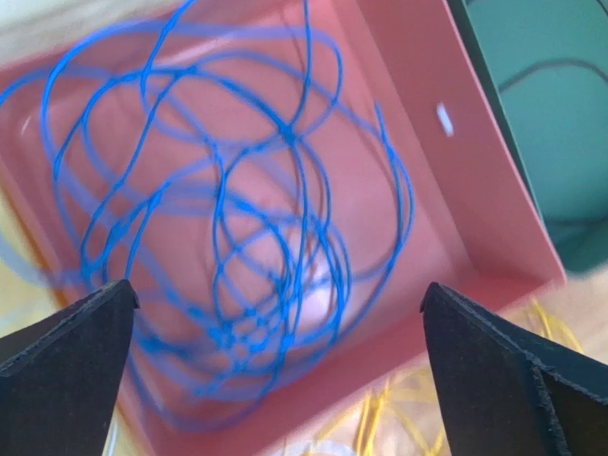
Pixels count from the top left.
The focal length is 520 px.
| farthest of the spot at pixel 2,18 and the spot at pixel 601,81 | the spot at pixel 601,81 |
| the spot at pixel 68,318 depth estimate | 11 cm |
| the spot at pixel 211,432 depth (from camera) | 25 cm |
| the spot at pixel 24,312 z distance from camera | 24 cm |
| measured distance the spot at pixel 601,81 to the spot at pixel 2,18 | 34 cm |
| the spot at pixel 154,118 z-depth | 26 cm |
